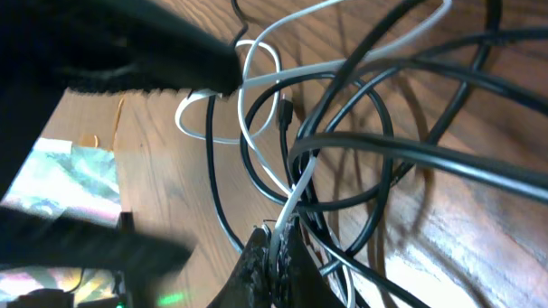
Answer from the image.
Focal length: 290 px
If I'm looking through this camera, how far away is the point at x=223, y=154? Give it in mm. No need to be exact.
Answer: Looks like 301 mm.
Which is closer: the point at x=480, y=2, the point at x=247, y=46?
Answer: The point at x=480, y=2 is nearer.
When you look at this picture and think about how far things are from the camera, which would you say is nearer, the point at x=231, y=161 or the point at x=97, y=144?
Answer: That would be the point at x=231, y=161.
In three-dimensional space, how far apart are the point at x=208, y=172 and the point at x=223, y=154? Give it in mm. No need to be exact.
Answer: ~38 mm
